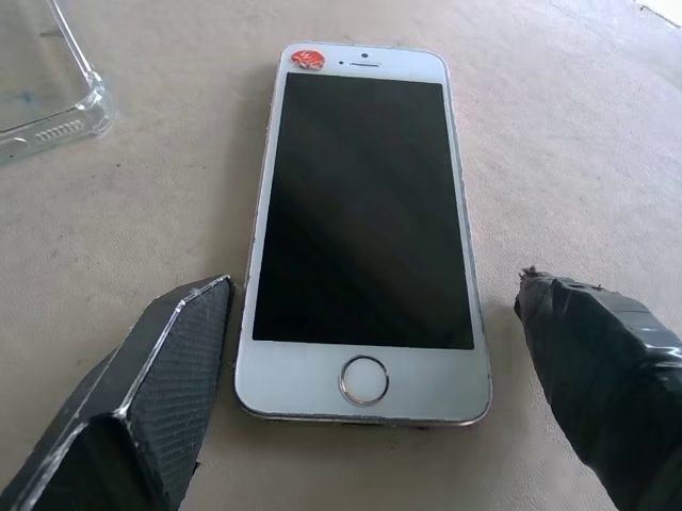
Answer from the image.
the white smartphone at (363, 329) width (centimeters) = 5.4
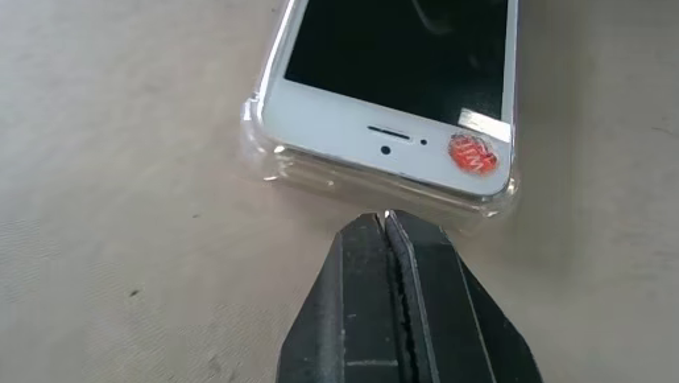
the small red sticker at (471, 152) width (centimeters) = 1.2
